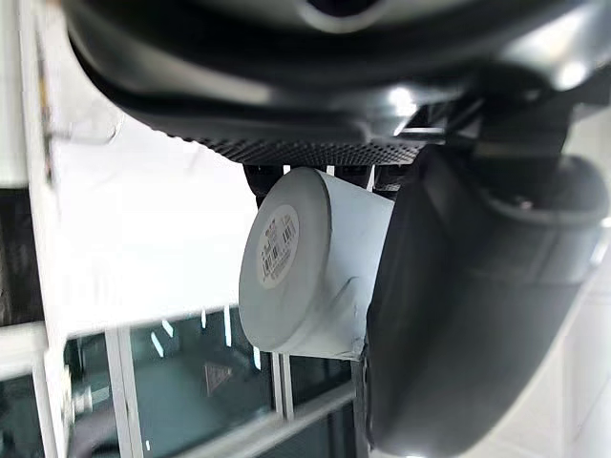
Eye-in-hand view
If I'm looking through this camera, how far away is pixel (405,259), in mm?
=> roughly 61 millimetres
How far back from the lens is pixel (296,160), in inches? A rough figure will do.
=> roughly 4 inches
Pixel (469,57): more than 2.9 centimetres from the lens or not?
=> yes
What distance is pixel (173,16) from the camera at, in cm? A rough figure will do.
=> roughly 4 centimetres
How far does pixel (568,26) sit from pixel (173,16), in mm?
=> roughly 55 millimetres
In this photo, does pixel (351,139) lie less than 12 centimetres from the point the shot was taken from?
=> yes
